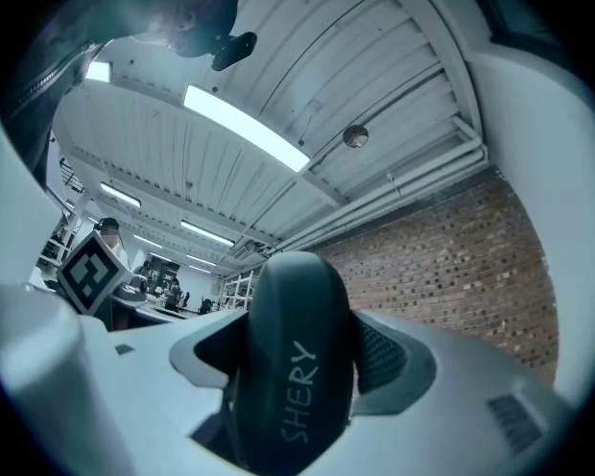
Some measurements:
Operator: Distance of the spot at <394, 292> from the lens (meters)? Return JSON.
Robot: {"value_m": 1.240}
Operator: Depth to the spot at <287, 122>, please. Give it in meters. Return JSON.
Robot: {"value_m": 1.160}
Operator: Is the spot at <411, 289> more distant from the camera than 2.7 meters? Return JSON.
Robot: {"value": false}
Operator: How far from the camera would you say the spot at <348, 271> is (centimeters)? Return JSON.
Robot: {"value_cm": 180.0}
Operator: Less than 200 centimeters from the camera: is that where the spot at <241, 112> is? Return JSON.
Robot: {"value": true}
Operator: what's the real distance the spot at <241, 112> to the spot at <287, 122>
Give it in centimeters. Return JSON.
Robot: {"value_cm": 47.5}
